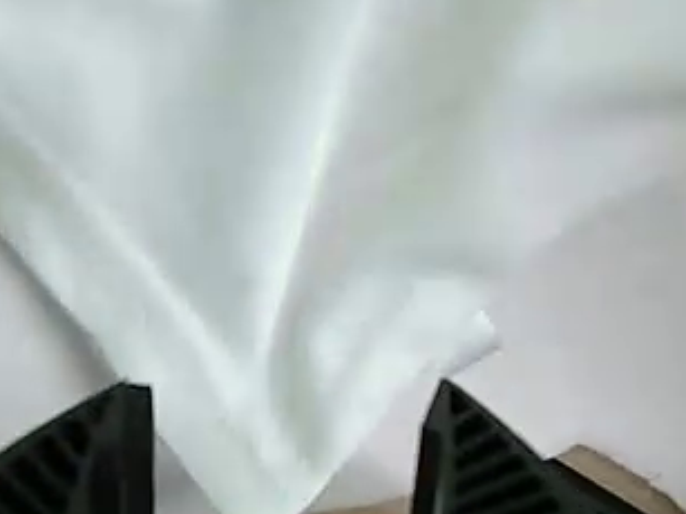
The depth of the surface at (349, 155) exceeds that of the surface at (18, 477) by 9 cm.
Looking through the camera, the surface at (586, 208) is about 21 cm away.
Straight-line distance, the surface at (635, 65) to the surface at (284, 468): 11 cm.
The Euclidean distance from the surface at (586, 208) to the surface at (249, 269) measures 7 cm.
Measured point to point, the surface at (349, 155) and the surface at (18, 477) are 10 cm apart.
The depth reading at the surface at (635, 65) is 20 cm.
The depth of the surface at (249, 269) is 20 cm.
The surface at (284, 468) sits 23 cm from the camera.
